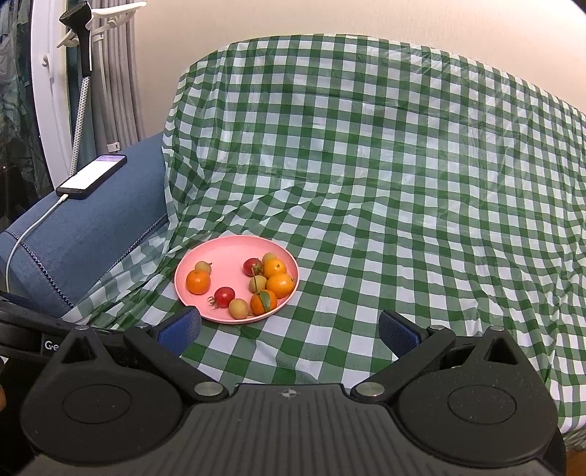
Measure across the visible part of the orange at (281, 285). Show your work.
Physical size: about 3.8 cm
Opposite edges: (271, 276), (290, 292)
Size in pixels = sqrt((290 - 271)^2 + (292 - 276)^2) = 25 px
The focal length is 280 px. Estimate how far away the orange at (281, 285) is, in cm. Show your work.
Depth = focal length * physical size / size in pixels = 280 * 3.8 / 25 = 42.6 cm
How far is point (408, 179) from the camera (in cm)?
63.9
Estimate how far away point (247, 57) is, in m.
0.64
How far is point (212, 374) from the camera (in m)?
0.31
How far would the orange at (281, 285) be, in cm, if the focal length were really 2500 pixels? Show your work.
Depth = focal length * physical size / size in pixels = 2500 * 3.8 / 25 = 380.0 cm
